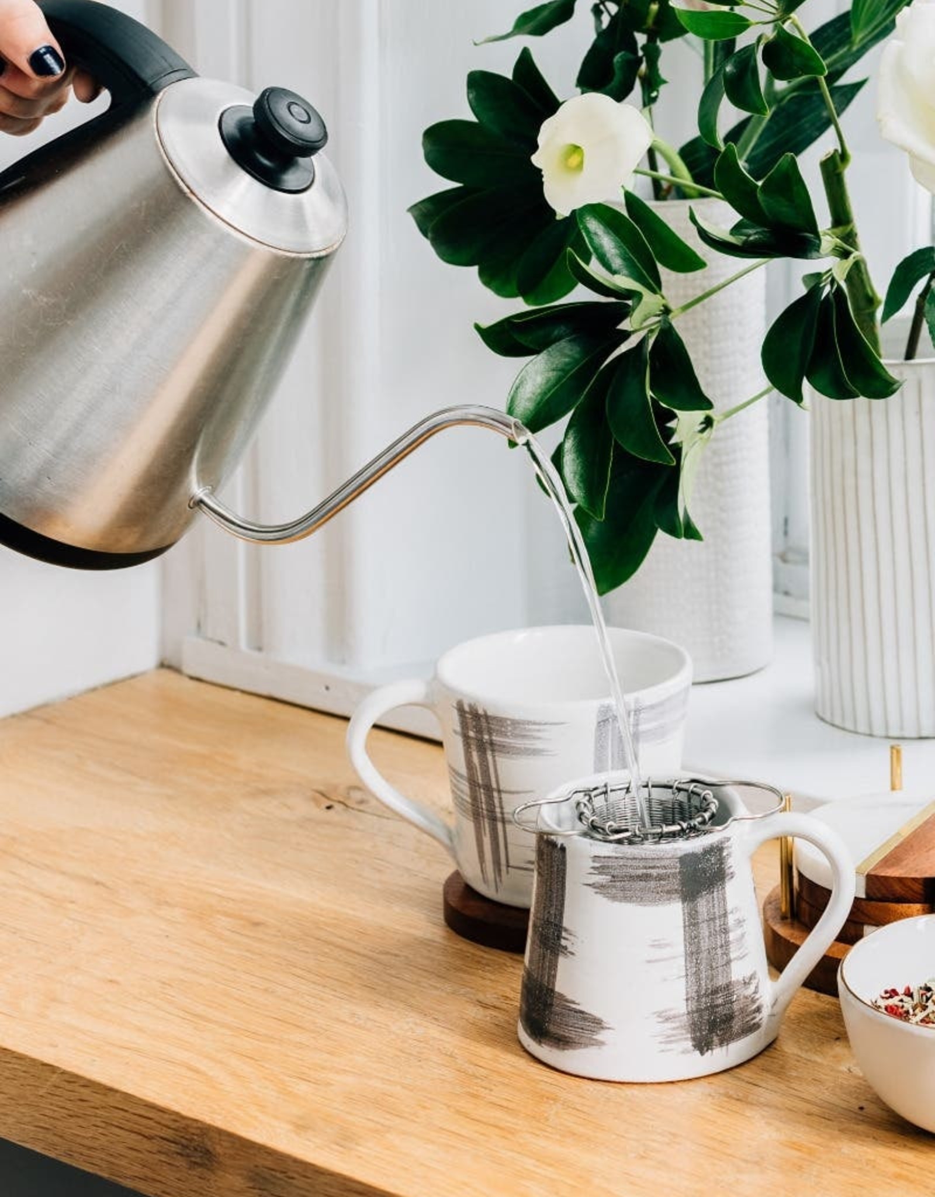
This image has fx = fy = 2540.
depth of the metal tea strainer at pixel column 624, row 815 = 94.3 cm.
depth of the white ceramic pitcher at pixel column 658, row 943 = 88.5 cm.
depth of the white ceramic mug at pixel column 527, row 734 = 97.0 cm.
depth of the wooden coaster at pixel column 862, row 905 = 95.1 cm.
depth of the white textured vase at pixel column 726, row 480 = 126.0 cm.
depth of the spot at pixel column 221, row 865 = 109.2 cm.
